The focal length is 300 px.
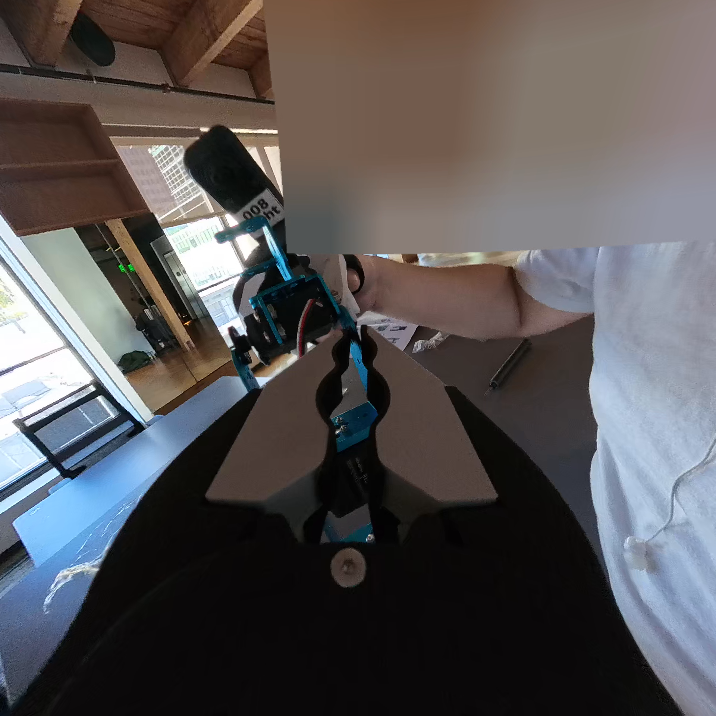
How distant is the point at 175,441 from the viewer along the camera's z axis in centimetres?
157.7

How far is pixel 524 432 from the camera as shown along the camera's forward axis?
0.420 metres

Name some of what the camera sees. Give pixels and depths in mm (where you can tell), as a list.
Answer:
- printed sheet [391, 331]
- white shirt [655, 387]: 228 mm
- thin blue plate [358, 364]
- black screwdriver [507, 366]: 543 mm

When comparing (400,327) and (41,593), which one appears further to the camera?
(400,327)

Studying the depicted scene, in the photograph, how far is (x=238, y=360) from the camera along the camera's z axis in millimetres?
142

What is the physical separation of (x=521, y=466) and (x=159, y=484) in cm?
8.3

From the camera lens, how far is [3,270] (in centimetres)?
242.3

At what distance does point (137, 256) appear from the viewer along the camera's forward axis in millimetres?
3104

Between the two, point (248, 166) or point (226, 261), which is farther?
point (226, 261)

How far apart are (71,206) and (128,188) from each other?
0.455m

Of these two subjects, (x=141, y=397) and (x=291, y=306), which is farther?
(x=141, y=397)

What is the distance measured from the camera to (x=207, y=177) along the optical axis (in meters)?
0.224

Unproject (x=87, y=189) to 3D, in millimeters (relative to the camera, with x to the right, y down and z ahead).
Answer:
(-2298, -1432, 2555)

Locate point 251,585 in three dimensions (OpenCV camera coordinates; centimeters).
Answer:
(-1.7, 3.6, 4.8)

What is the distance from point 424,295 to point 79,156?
3641 millimetres

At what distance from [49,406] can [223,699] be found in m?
2.618

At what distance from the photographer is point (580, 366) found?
0.502m

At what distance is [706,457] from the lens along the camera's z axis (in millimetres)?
199
